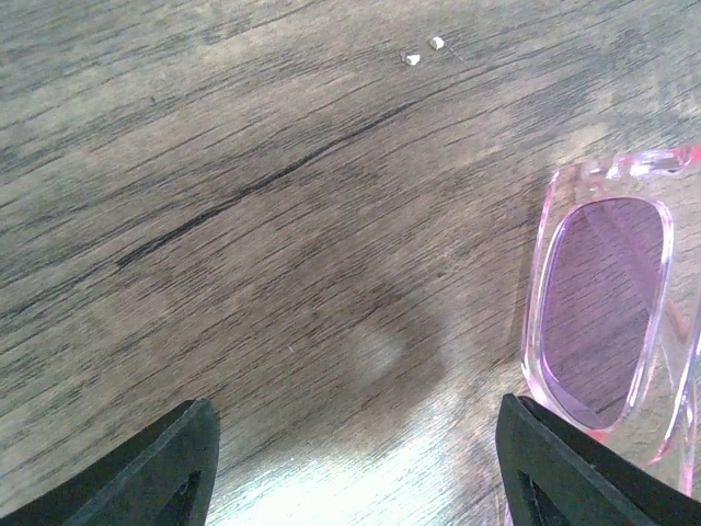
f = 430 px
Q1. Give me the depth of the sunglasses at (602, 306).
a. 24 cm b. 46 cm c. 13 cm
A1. c

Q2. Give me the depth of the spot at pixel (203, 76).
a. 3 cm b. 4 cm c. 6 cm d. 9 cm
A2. d

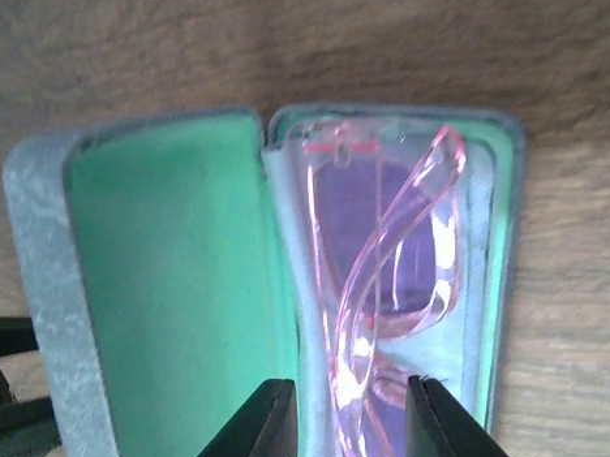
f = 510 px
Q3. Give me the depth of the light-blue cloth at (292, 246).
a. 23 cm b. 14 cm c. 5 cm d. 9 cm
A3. b

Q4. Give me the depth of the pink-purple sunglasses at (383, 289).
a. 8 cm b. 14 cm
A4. b

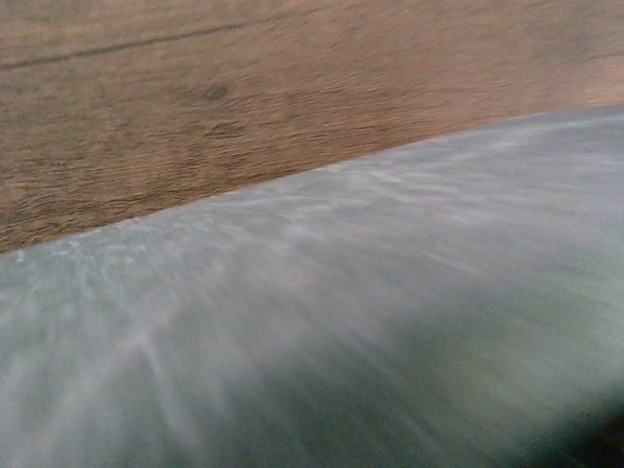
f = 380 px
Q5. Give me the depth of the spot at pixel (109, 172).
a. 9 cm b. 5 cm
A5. a

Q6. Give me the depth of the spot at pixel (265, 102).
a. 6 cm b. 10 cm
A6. b

